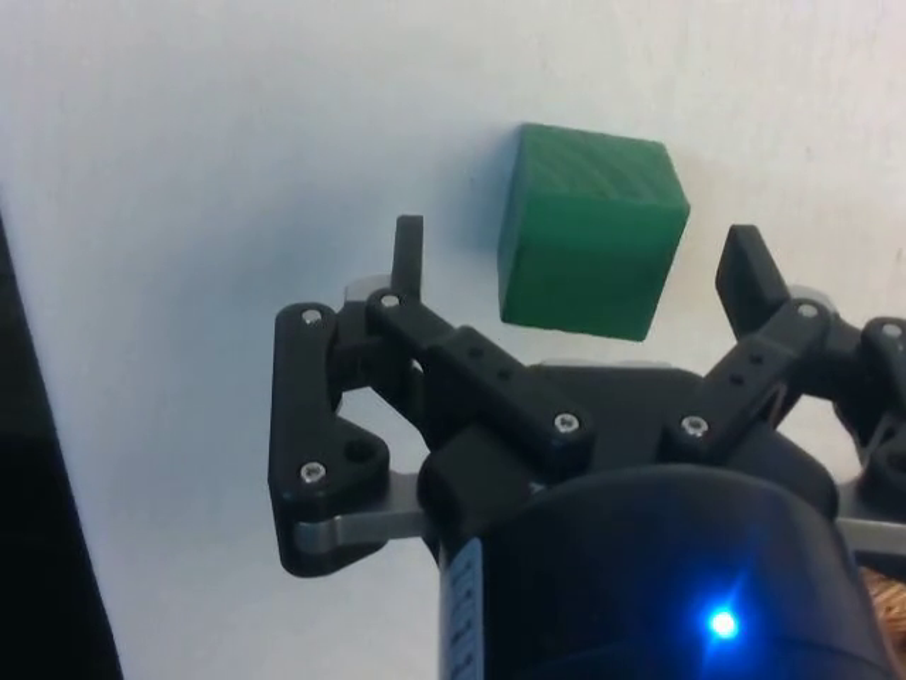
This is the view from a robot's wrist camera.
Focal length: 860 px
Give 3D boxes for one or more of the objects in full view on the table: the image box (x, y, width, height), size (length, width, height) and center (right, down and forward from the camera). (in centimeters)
1. green wooden block: [498, 125, 191, 215]; [5.0, 4.9, 4.9]; [4.2, -3.8, 28.5] cm

